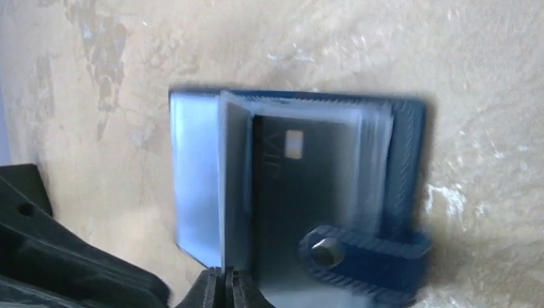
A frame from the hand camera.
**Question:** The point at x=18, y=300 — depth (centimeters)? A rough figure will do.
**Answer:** 14 centimeters

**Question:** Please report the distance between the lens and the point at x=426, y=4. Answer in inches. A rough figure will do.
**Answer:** 5 inches

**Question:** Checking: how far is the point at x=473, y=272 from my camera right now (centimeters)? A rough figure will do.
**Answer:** 13 centimeters

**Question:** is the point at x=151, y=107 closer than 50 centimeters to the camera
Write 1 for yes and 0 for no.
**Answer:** 1

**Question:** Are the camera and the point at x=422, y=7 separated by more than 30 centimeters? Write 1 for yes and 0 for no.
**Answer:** 0

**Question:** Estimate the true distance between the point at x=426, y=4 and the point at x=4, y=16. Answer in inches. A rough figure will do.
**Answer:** 30 inches

